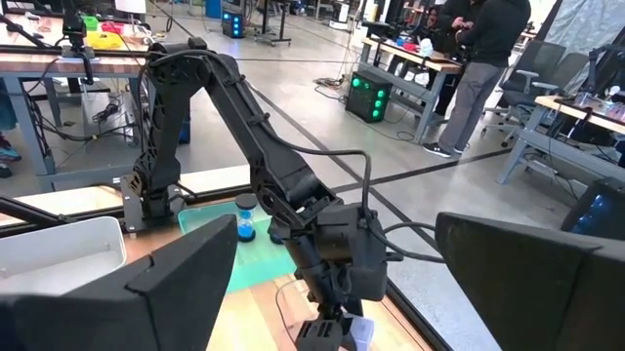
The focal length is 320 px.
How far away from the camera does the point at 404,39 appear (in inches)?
143.28

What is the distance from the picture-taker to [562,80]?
3532 mm

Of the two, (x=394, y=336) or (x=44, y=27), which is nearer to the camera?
(x=394, y=336)

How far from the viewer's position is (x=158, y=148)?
1.885ft

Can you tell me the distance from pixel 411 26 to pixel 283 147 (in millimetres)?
4005

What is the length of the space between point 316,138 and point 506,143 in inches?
97.16

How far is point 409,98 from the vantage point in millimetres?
3915

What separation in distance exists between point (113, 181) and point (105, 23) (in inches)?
66.89

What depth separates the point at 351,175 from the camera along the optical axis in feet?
8.751

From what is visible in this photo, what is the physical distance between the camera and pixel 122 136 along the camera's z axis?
2.295 meters

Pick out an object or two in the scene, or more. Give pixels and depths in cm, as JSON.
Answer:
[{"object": "table", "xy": [442, 66], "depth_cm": 305.6}]

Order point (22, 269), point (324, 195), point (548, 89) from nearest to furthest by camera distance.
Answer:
point (324, 195), point (22, 269), point (548, 89)

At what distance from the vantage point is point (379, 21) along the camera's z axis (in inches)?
158.16

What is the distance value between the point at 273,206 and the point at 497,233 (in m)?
0.328

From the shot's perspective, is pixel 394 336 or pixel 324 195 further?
pixel 394 336

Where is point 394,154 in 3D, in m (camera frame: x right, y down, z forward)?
(0.825, -0.181, 3.155)

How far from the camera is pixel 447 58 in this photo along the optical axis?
10.714 ft

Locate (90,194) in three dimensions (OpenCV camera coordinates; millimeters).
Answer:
(-515, 51, 733)
